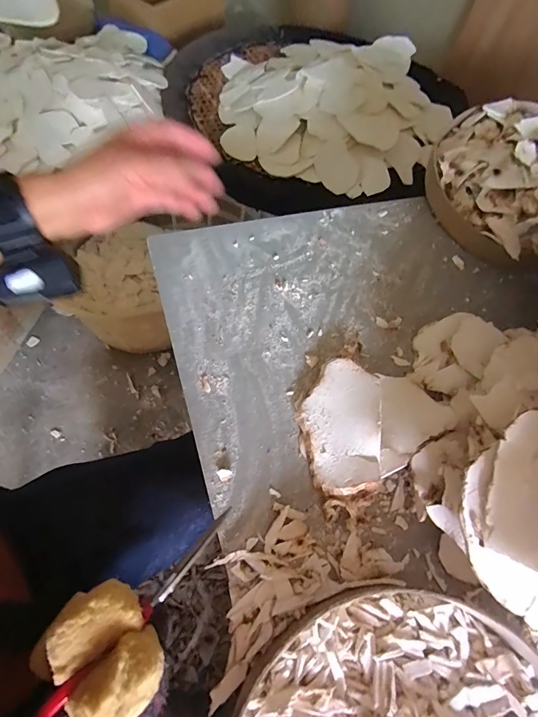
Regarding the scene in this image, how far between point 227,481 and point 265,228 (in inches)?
13.98

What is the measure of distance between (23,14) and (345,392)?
0.67 meters

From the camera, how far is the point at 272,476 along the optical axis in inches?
16.00

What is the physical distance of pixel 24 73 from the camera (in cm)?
94.6

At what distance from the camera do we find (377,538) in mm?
391

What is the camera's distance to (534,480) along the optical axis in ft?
1.07

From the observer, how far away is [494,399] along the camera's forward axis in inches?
15.70

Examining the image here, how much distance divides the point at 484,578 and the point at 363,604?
0.11 metres

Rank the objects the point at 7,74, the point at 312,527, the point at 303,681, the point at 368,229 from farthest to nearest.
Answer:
the point at 7,74 → the point at 368,229 → the point at 312,527 → the point at 303,681

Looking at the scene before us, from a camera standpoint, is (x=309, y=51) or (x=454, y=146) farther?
(x=309, y=51)

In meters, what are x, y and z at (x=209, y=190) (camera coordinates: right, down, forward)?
(-0.059, -0.165, 0.379)

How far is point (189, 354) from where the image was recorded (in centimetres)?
45.9

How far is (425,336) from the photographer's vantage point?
50.0 cm

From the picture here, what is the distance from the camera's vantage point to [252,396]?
1.460 ft

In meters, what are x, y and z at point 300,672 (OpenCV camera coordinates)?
(0.025, 0.253, 0.305)

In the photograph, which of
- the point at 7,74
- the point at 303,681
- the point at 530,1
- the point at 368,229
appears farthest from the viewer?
the point at 530,1

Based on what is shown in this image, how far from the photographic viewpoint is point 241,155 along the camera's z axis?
1.02 metres

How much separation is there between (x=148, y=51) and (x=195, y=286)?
4.022 feet

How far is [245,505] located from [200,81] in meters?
1.24

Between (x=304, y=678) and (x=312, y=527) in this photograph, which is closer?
(x=304, y=678)

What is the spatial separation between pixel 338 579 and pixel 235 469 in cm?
14.4

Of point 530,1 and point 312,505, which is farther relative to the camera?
point 530,1

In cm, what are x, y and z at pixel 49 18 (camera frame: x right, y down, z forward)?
(-30.4, -47.0, 53.2)
